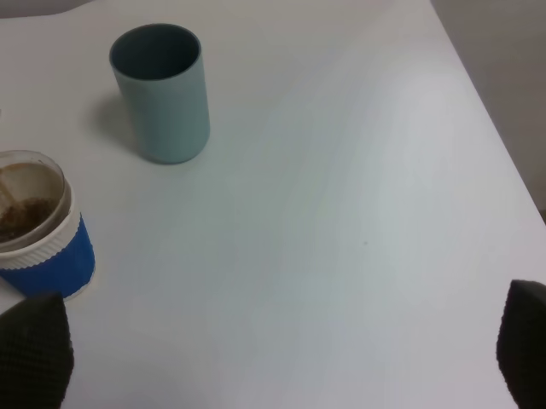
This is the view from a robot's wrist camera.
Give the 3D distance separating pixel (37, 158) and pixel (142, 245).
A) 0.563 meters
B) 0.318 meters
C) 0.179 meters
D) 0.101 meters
D)
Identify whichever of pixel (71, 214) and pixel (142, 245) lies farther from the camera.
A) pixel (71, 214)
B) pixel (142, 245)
B)
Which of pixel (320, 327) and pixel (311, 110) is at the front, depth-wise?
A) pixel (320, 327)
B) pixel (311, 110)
A)
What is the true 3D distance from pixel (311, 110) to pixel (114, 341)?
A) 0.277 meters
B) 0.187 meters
A)
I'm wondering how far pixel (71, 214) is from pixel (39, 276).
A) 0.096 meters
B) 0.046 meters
B)
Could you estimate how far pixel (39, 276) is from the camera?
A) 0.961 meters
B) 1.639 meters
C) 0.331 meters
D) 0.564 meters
C)
